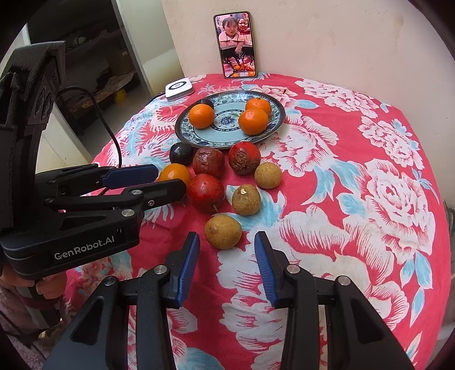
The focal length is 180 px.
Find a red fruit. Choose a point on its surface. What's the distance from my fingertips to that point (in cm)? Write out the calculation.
Where the fingertips would meet: at (229, 239), depth: about 12.9 cm
Red fruit: at (244, 157), depth: about 14.9 cm
Ahead = object depth - fingertip depth = 14.9 - 12.9 = 2.0 cm
Right of the fingertips: about 1.3 cm
Down from the fingertips: about -6.6 cm
Straight-line distance = sqrt(ahead^2 + right^2 + down^2) = sqrt(2.0^2 + 1.3^2 + (-6.6)^2) = 7.0 cm
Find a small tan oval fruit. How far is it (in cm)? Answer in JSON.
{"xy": [221, 230], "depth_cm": 11.8}
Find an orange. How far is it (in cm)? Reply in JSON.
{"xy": [253, 121], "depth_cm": 18.0}
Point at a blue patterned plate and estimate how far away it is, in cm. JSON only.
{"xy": [225, 133], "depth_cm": 21.1}
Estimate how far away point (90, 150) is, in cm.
143.6
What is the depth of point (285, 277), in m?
0.07
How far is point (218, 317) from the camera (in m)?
0.10
